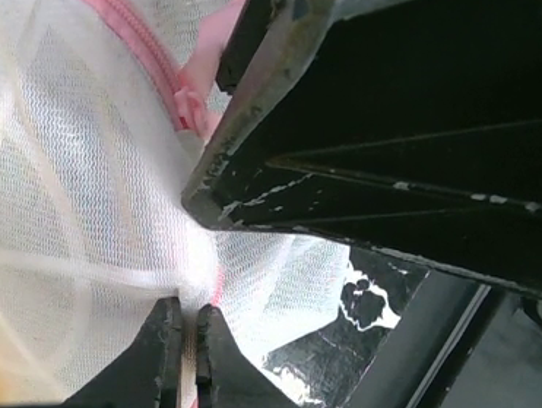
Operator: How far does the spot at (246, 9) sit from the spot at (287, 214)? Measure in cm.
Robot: 4.7 cm.
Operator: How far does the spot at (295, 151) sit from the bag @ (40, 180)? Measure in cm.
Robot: 7.2 cm.
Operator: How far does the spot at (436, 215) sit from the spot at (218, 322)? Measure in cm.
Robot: 4.9 cm.
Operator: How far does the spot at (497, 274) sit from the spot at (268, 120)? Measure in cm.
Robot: 4.6 cm.
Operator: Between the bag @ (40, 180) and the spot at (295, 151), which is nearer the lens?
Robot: The spot at (295, 151).
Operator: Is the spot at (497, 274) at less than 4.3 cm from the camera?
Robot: No.
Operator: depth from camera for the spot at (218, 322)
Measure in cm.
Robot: 12.2 cm.
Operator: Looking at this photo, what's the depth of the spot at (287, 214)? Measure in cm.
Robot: 11.7 cm.
